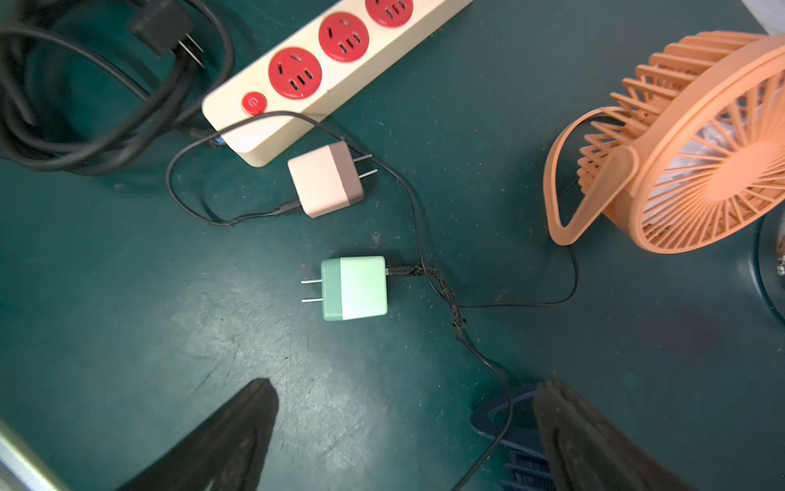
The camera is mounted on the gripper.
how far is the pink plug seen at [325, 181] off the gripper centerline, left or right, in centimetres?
5.4 centimetres left, approximately.
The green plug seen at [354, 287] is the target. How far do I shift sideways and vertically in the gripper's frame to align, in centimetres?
The gripper should go 3.3 centimetres left and 2.8 centimetres down.
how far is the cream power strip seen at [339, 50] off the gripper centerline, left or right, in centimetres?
4.7 centimetres left, approximately.
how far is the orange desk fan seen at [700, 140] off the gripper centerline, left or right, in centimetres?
16.4 centimetres right, approximately.
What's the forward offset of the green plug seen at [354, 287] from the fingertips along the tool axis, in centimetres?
Around 9.9 centimetres to go.
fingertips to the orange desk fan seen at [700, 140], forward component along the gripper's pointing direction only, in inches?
3.8 inches along the approach axis.
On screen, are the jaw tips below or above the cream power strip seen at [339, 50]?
In the camera image, the jaw tips are below the cream power strip seen at [339, 50].
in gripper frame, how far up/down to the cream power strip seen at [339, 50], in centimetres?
It's 11.5 centimetres up in the gripper's frame.
